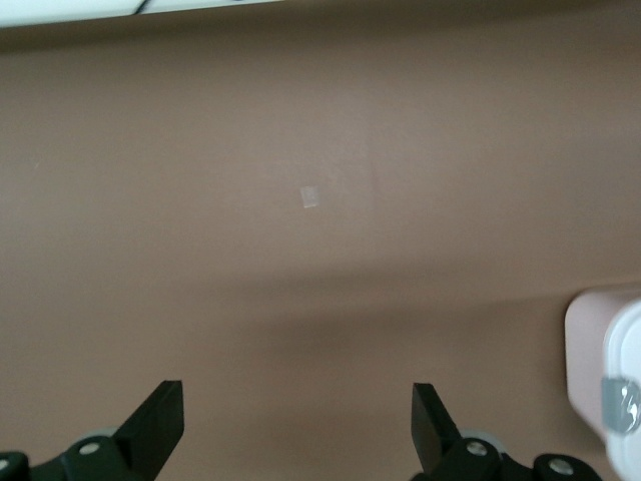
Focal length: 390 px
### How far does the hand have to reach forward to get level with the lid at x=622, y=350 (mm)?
259 millimeters.

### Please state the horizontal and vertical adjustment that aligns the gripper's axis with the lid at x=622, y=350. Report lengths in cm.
Right by 34.3 centimeters, down by 7.8 centimeters.

